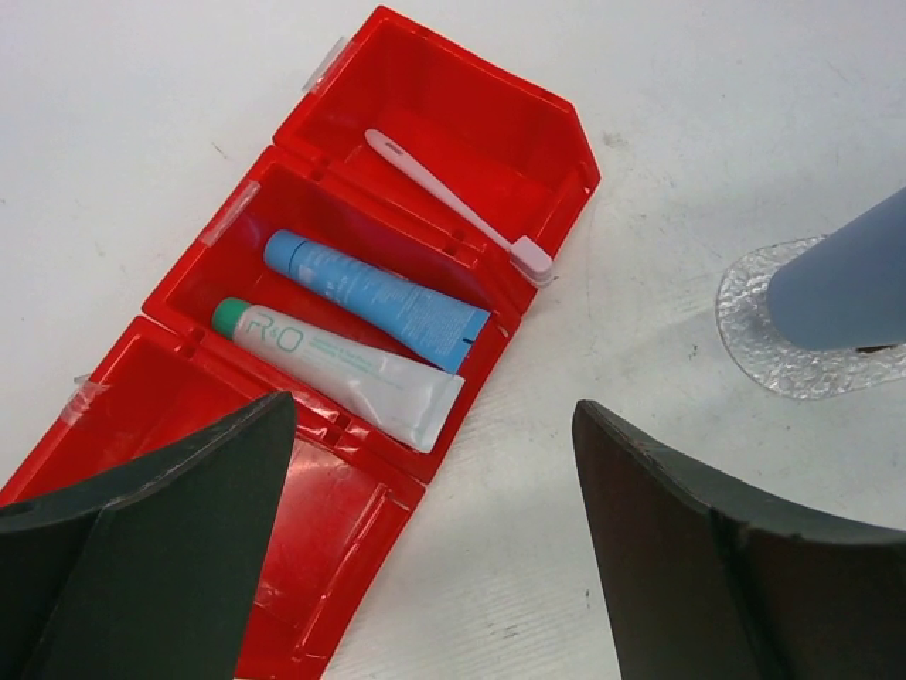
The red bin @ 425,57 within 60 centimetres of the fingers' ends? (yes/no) Yes.
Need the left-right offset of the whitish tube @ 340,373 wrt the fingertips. Should be 6.0 centimetres to the left.
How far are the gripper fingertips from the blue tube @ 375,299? Around 19.7 centimetres, I'd say.
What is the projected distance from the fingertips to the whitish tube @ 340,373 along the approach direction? About 10.9 centimetres, forward only.
